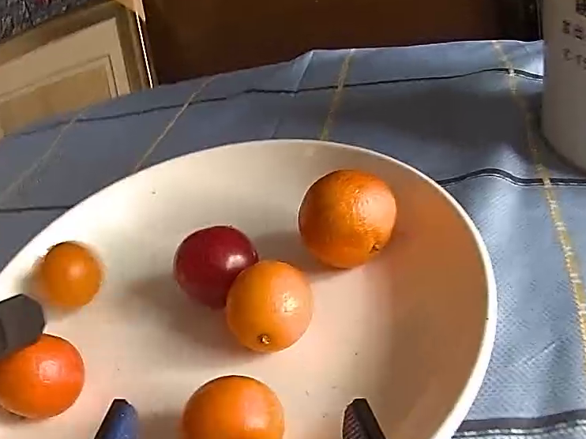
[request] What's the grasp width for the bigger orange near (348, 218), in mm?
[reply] 48 millimetres
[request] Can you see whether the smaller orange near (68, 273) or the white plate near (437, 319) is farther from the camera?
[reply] the smaller orange
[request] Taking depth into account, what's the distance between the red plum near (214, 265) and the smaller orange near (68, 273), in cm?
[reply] 8.4 centimetres
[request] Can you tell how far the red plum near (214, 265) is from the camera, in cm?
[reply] 21.7 centimetres
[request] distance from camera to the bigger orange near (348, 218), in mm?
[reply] 208 millimetres
